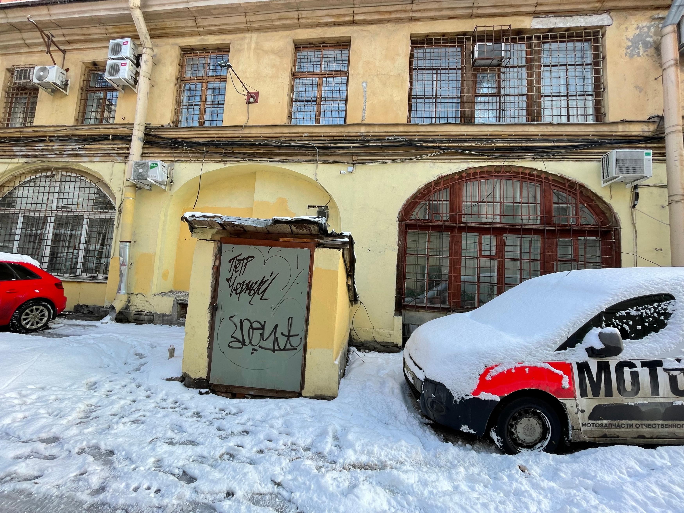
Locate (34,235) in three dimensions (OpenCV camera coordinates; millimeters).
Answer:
(-8445, -563, 9445)

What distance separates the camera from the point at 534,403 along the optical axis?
308 cm

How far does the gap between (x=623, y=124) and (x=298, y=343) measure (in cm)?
803

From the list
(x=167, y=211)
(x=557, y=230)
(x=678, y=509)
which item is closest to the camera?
(x=678, y=509)

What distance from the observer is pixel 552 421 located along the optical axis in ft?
9.96

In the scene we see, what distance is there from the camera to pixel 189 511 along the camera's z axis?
7.37 feet

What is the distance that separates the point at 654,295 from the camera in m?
3.19

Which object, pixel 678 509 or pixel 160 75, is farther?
pixel 160 75

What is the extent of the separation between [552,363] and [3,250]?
42.7 ft

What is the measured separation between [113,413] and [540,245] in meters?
7.91

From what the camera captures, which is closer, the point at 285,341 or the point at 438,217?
the point at 285,341

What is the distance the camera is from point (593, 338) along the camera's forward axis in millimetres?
3084

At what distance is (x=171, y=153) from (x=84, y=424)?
277 inches

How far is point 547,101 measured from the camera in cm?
789

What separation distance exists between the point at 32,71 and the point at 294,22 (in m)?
7.52

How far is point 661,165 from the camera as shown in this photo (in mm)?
7055

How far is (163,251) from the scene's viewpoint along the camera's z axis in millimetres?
8656

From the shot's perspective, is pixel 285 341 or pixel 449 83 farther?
pixel 449 83

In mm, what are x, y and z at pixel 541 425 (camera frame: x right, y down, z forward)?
(1783, 1507, 3076)

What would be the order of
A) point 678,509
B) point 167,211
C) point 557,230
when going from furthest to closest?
point 167,211 → point 557,230 → point 678,509

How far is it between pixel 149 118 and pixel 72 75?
292 cm

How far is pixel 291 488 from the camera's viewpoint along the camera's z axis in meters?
2.49

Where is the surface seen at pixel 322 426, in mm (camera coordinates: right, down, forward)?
(-189, 1684, 3408)
